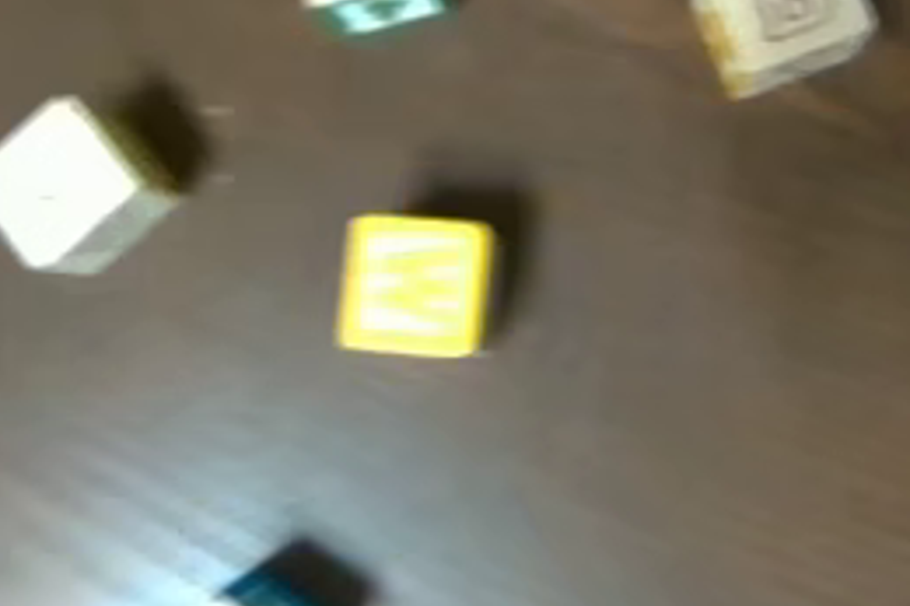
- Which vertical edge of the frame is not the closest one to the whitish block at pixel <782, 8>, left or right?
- Left.
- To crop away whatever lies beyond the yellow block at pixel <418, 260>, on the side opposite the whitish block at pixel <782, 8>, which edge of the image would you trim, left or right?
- Left.
